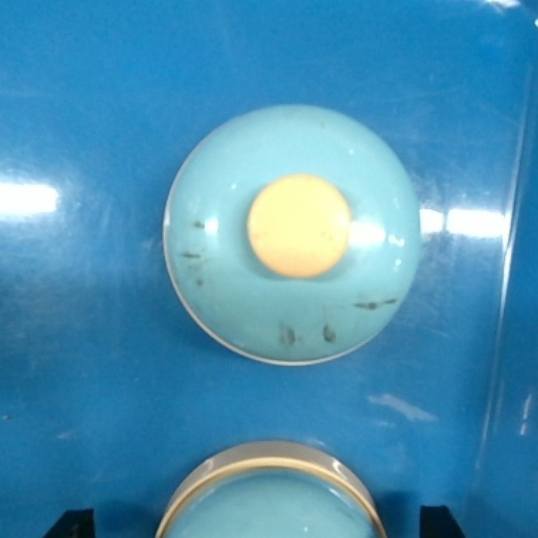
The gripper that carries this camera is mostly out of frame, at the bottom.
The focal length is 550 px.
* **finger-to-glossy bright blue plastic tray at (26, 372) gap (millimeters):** 78
